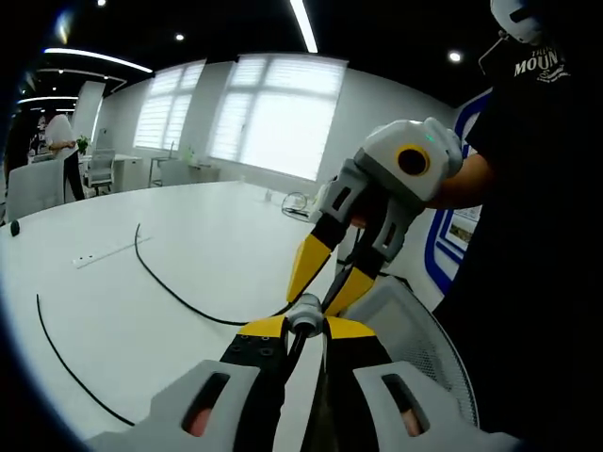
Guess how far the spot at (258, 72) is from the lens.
About 239.1 centimetres.
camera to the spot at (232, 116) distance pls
About 265.1 centimetres.
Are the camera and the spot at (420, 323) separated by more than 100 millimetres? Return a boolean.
True
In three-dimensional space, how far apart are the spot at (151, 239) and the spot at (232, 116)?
About 290.2 centimetres.
